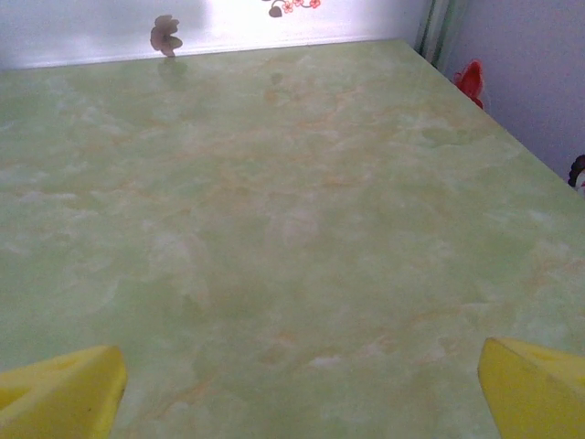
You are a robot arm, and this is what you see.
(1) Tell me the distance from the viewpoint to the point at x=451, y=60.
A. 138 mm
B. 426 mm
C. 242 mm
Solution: B
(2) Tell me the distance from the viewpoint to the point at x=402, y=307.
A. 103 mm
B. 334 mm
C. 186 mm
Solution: C
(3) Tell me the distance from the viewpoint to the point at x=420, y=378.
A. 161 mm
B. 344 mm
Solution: A
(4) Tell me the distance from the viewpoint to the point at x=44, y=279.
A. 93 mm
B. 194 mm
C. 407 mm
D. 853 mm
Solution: B
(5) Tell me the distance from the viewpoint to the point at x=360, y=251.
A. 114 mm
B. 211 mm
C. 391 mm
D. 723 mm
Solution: B
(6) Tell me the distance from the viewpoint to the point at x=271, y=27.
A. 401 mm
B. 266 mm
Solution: A
